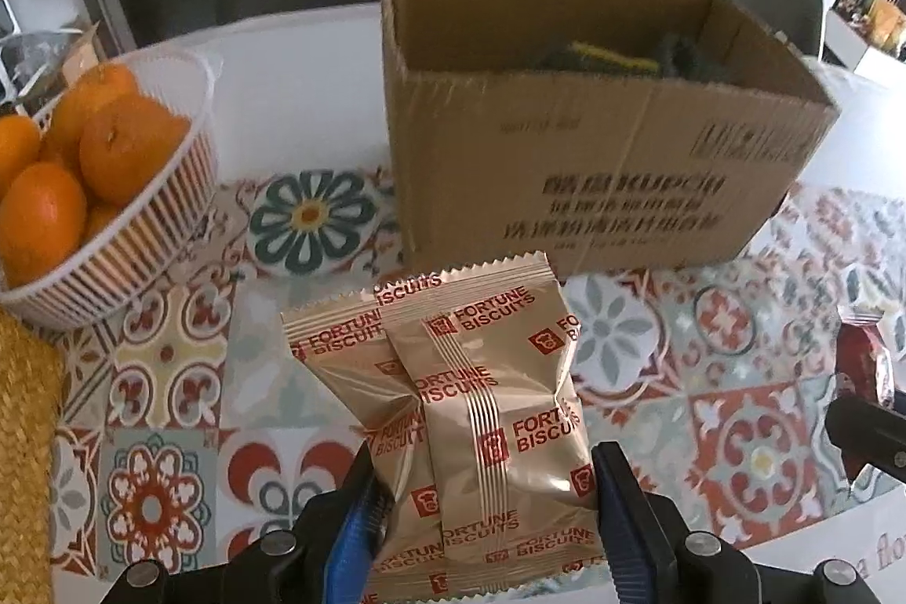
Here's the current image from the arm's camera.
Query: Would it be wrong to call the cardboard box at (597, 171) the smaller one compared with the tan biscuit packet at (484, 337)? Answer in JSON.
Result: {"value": "yes"}
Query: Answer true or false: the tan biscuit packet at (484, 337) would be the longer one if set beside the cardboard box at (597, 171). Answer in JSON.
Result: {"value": "false"}
